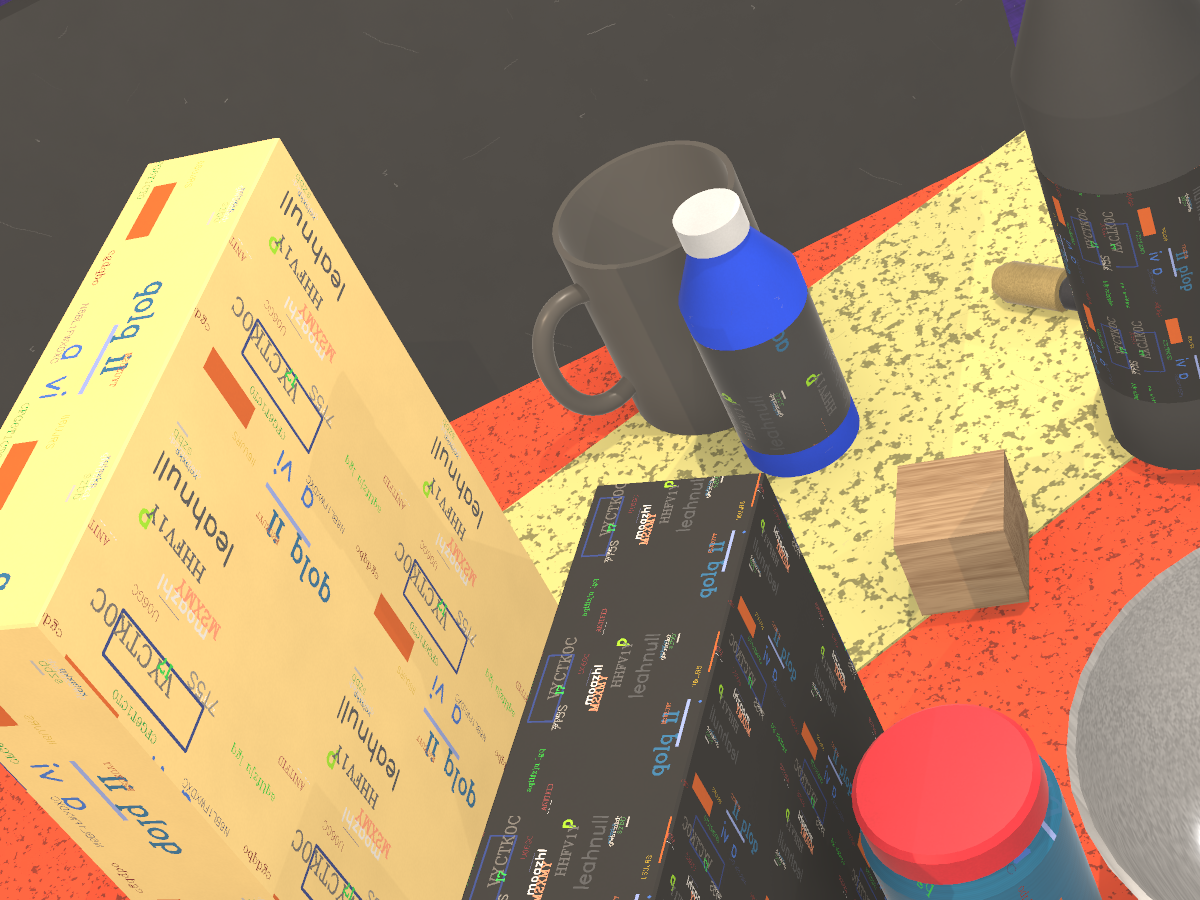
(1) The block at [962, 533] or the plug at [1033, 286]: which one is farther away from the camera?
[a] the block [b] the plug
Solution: b
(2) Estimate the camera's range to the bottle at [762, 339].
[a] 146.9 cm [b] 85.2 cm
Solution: b
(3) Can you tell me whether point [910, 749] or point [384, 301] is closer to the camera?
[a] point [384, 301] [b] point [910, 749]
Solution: b
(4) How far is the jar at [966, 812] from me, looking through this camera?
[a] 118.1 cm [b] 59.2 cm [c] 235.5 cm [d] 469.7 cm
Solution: b
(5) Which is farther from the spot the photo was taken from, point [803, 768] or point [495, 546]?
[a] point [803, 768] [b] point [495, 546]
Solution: b
